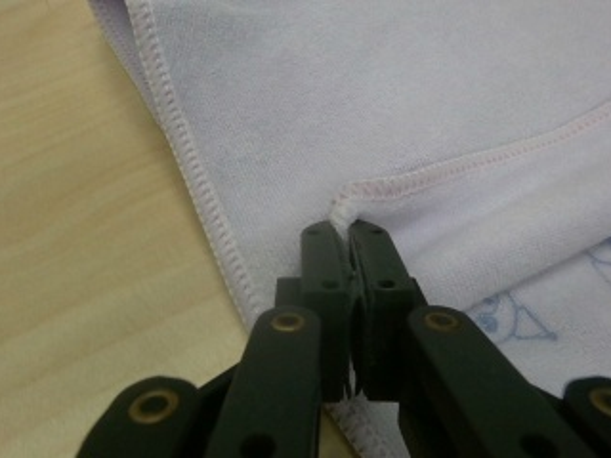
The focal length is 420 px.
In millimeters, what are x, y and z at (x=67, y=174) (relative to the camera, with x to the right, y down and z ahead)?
(-74, -17, 128)

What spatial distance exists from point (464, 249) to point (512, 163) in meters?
0.047

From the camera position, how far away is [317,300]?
0.078 m

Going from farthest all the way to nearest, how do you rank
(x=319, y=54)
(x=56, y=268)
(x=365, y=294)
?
1. (x=319, y=54)
2. (x=56, y=268)
3. (x=365, y=294)

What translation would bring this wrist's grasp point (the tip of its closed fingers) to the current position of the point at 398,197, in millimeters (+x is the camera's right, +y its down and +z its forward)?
(20, -17, 13)

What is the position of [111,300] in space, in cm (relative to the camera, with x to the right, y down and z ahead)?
(-5.3, 2.0, 11.2)

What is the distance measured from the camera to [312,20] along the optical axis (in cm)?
16.3

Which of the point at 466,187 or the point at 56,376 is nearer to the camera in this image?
the point at 56,376

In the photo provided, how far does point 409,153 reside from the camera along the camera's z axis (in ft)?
0.488

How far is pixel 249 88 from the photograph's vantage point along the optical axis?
14.0cm

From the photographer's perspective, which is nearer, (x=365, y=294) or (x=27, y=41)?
(x=365, y=294)

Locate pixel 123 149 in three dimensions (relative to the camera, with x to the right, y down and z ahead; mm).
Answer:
(-59, -26, 134)

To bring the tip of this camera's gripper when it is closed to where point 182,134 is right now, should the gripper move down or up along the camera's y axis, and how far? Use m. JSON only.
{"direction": "up", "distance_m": 0.034}

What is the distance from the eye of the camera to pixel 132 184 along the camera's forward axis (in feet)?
0.422

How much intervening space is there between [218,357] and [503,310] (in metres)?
0.088

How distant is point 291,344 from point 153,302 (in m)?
0.063

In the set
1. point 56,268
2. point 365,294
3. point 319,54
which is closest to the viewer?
point 365,294

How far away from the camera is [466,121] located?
16.3 centimetres

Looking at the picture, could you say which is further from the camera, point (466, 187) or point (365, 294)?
point (466, 187)

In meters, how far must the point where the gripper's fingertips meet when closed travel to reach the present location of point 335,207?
0.018

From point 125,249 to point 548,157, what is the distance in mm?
156

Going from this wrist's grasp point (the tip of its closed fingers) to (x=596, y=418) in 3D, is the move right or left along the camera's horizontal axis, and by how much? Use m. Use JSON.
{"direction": "right", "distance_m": 0.030}

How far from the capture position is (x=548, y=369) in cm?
12.2

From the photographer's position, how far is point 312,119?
14.5cm

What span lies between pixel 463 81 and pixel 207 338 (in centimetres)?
14.2

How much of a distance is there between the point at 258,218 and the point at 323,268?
41 millimetres

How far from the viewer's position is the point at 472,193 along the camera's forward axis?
141 mm
